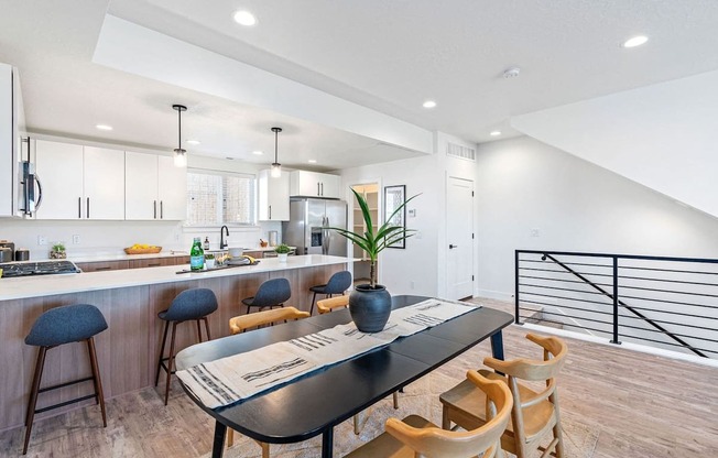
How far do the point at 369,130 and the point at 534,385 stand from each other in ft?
10.5

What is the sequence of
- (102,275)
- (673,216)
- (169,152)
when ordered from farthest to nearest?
(169,152) → (673,216) → (102,275)

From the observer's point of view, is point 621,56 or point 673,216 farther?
point 673,216

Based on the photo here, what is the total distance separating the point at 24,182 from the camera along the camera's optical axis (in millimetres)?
2533

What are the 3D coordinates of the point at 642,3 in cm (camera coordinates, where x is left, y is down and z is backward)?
(-186, -147, -218)

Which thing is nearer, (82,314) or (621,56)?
(82,314)

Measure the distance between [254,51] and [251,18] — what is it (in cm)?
49

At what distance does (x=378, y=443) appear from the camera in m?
1.35

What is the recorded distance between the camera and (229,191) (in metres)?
5.89

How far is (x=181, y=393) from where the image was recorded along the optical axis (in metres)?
2.60

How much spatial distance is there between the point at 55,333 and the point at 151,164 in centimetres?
335

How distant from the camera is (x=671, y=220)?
412cm

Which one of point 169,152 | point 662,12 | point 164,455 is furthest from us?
point 169,152

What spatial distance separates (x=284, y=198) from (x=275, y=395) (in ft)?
17.4

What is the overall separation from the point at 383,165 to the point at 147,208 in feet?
12.4

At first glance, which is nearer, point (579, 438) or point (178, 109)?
point (579, 438)

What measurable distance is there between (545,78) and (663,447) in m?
3.10

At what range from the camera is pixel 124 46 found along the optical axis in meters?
2.36

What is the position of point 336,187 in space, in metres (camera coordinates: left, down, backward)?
(0.46, -0.84, -6.76)

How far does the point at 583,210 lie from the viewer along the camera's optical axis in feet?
15.8

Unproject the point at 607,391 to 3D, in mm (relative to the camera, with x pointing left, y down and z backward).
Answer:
(-1943, 1271, -2602)

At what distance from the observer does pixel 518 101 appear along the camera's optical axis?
391cm

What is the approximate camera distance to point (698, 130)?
131 inches
